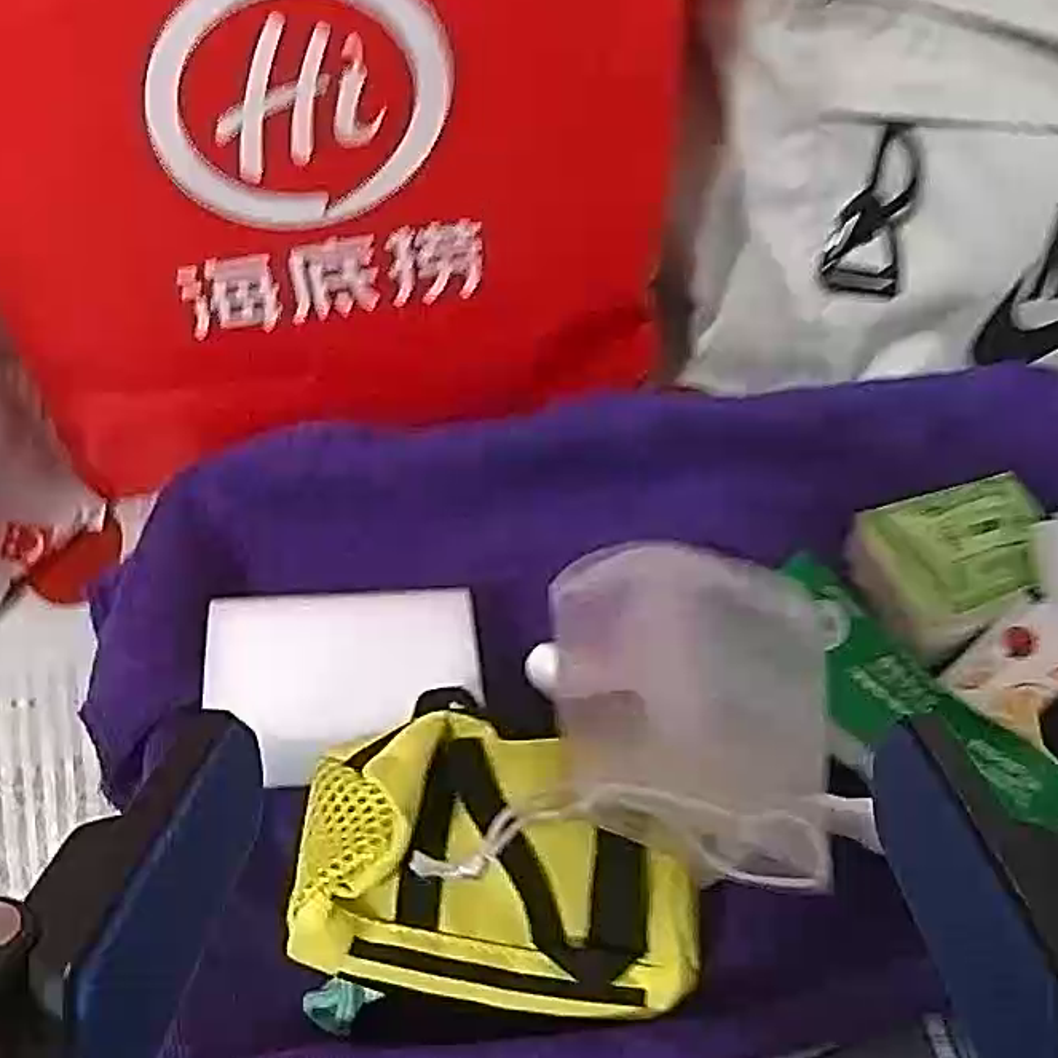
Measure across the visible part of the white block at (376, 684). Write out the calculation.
Actual span ≈ 8.0 cm
Edge pixels: (201, 697), (480, 677)
Span in the image = √((480 − 201)² + (697 − 677)²) = 280 px
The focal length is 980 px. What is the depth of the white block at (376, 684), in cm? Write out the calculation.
Depth = focal length × actual span / span in the image = 980 × 8.0 / 280 = 28.0 cm
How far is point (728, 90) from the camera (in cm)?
32.7
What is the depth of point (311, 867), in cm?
21.0
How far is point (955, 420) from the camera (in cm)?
35.5
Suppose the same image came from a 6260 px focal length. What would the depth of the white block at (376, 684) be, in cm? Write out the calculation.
Depth = focal length × actual span / span in the image = 6260 × 8.0 / 280 = 178.9 cm
